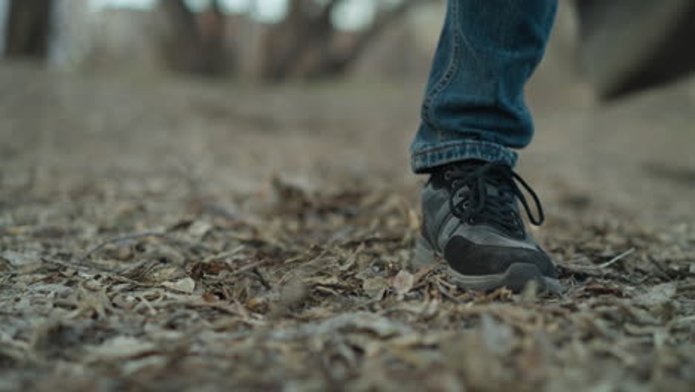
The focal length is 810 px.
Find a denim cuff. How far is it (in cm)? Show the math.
Position in the image: (459, 153)
Endpoints: (410, 159), (514, 152)
Size in pixels = sqrt((514 - 410)**2 + (159 - 152)**2) = 104 px
Real size ~ 14.3 cm
Distance from the camera = focal length * real size / size in pixels = 810 * 14.3 / 104 = 111.4 cm
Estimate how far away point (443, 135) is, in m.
1.120
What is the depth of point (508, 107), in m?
1.097
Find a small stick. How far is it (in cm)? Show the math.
Position in the image: (122, 239)
Endpoints: (80, 259), (164, 233)
Size in pixels = sqrt((164 - 80)**2 + (259 - 233)**2) = 88 px
Real size ~ 13.2 cm
Distance from the camera = focal length * real size / size in pixels = 810 * 13.2 / 88 = 121.5 cm
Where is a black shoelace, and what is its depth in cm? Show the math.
Position in the image: (493, 201)
Endpoints: (444, 178), (544, 217)
Size in pixels = sqrt((544 - 444)**2 + (217 - 178)**2) = 107 px
Real size ~ 14.4 cm
Distance from the camera = focal length * real size / size in pixels = 810 * 14.4 / 107 = 109.0 cm
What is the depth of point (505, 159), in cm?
111.4
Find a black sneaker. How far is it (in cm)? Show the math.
Position in the image: (483, 229)
Endpoints: (432, 174), (551, 291)
Size in pixels = sqrt((551 - 432)**2 + (291 - 174)**2) = 167 px
Real size ~ 22.3 cm
Distance from the camera = focal length * real size / size in pixels = 810 * 22.3 / 167 = 108.2 cm
